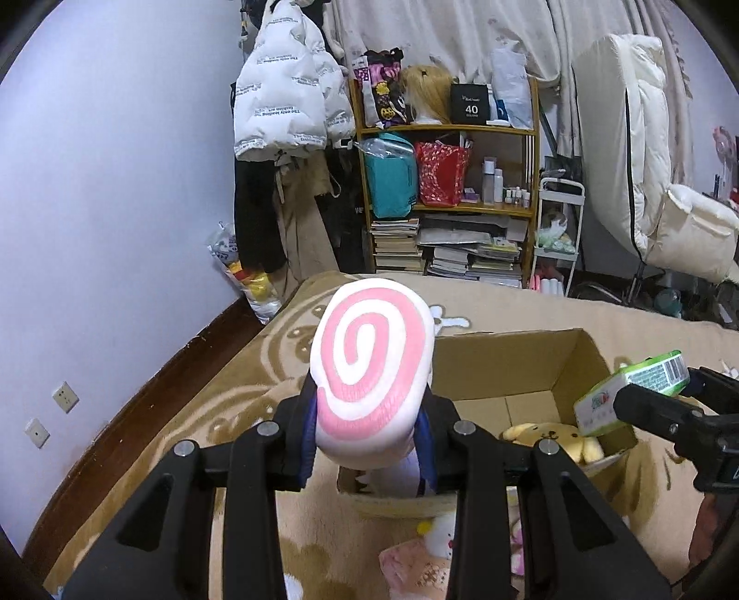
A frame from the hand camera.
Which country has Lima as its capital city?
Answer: Lima is the capital city of Peru.
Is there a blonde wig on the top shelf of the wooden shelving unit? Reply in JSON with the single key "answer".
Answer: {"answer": "yes"}
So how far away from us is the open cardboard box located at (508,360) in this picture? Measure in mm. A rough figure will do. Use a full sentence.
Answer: The open cardboard box located at (508,360) lies at roughly 267 mm from the camera.
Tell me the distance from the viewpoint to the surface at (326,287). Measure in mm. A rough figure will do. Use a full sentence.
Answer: The camera depth at the surface at (326,287) is 624 mm.
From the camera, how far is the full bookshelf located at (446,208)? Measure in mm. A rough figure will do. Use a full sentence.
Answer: The full bookshelf located at (446,208) appears at a camera distance of 1028 mm.
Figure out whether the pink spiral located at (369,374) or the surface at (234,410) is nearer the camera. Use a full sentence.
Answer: In the depth comparison of the surface at (234,410) and the pink spiral located at (369,374), the closer one is the pink spiral located at (369,374).
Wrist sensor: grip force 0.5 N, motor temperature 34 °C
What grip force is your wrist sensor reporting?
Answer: 0.5 N
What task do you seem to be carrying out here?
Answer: I seem to be moving soft toys and other small items into or out of a cardboard box.
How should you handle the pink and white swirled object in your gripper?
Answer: Hold it with a gentle, even grip, since it looks soft and could be squashed out of shape.
